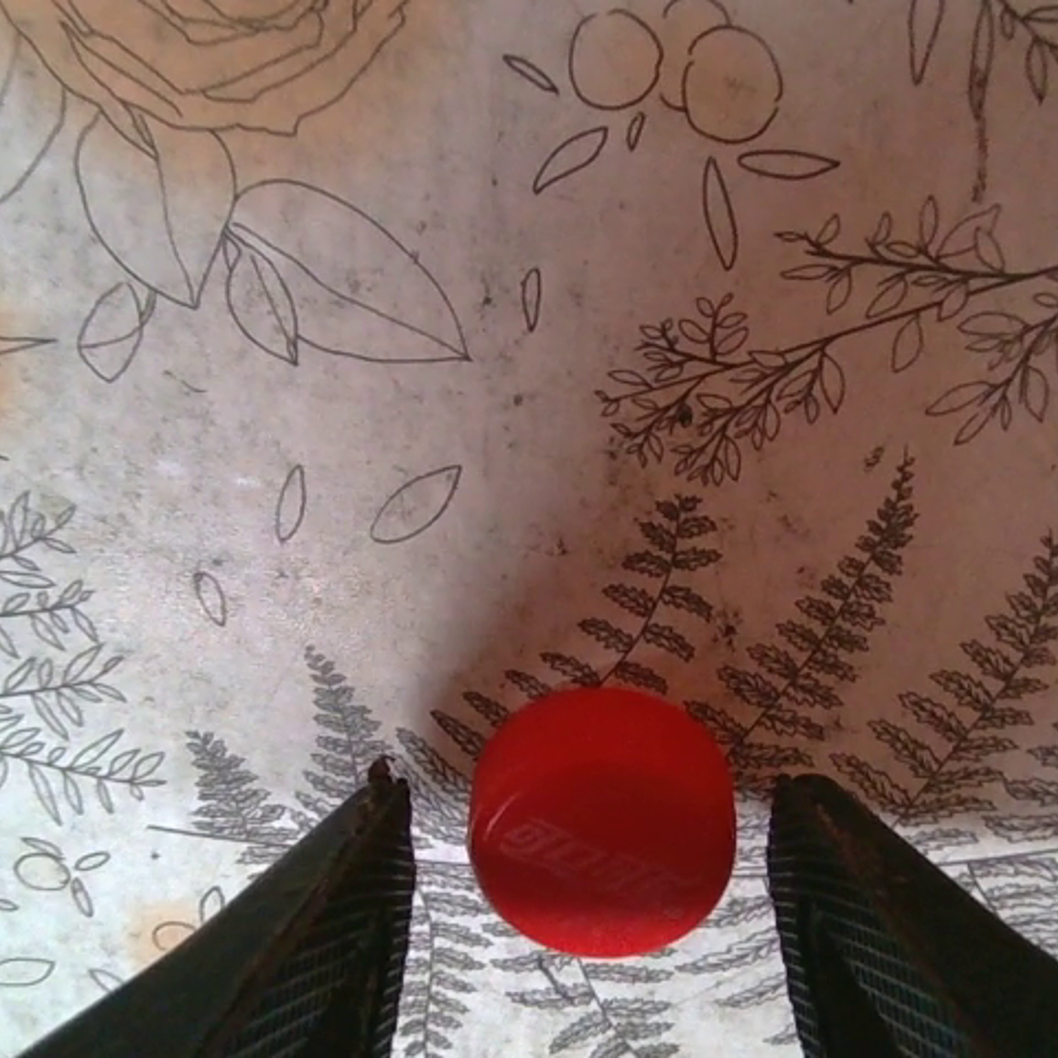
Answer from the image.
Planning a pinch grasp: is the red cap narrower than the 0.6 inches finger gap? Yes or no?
No.
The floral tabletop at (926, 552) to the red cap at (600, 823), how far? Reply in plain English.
Best guess: 1.8 inches.
